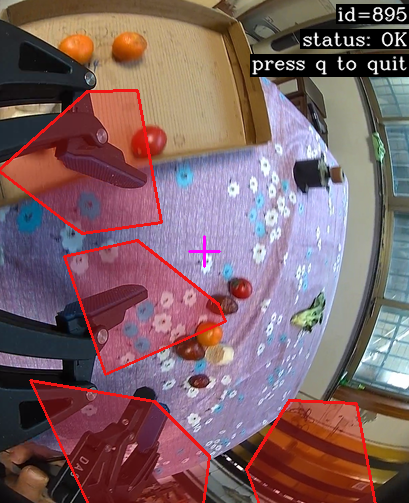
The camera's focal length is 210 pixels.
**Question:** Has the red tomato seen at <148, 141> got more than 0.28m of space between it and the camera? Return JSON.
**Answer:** {"estimate": false}

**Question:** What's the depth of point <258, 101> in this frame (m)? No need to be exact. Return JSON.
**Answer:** {"estimate_m": 0.21}

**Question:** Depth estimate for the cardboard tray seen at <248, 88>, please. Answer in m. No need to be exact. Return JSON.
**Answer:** {"estimate_m": 0.21}

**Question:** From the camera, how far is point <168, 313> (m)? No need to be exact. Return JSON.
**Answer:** {"estimate_m": 0.22}

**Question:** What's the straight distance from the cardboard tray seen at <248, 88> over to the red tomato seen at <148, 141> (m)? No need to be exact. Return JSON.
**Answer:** {"estimate_m": 0.17}

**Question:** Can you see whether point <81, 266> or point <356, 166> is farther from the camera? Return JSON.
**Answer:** {"estimate": "point <356, 166>"}

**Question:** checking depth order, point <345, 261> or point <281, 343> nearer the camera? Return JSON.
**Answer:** {"estimate": "point <281, 343>"}

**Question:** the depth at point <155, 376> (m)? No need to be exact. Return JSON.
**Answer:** {"estimate_m": 0.22}

